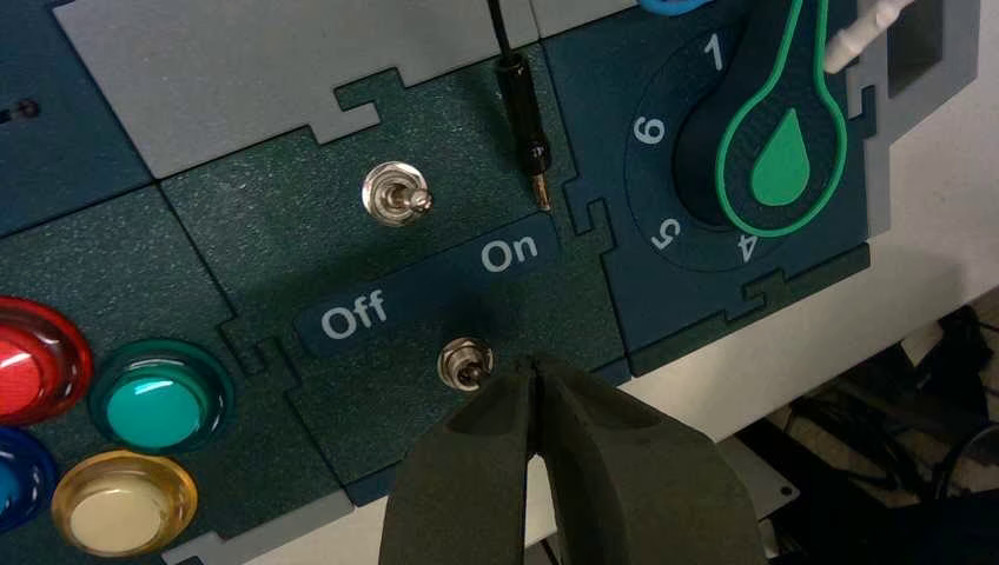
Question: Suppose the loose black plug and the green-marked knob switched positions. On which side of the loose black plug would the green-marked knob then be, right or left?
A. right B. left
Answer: B

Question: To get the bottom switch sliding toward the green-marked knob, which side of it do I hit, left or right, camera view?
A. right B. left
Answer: B

